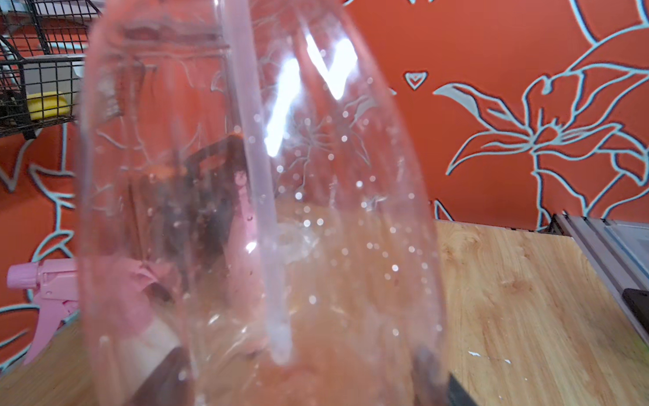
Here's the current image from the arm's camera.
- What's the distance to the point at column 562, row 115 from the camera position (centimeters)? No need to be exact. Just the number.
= 56
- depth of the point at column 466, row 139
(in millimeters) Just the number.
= 625
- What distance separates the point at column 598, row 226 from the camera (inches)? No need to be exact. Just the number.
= 23
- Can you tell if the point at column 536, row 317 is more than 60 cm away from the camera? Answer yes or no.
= No
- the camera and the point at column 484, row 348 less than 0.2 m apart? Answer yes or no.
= No
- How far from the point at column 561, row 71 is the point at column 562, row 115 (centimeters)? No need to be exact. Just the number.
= 7
